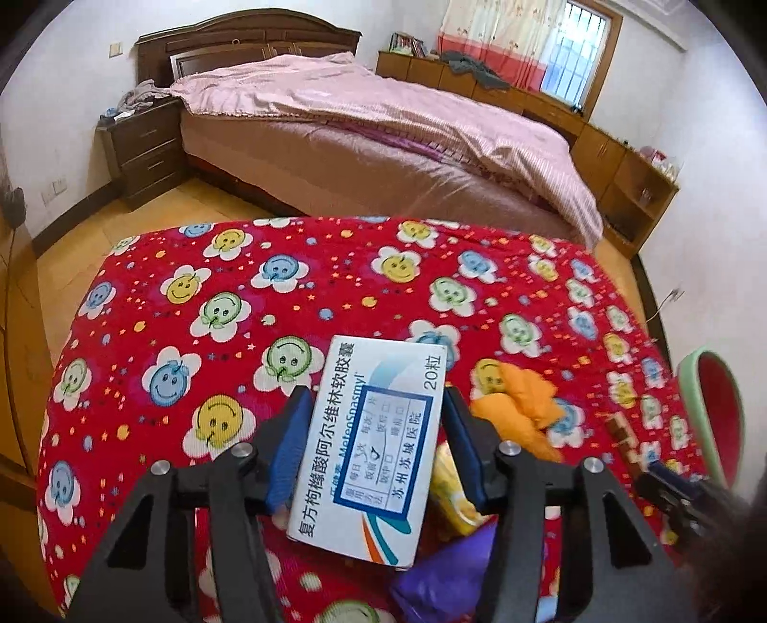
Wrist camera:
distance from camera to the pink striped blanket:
60.8 centimetres.
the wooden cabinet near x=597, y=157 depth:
185.3 centimetres.
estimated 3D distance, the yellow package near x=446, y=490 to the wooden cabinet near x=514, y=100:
316.3 centimetres.
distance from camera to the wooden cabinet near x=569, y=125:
190.9 centimetres.
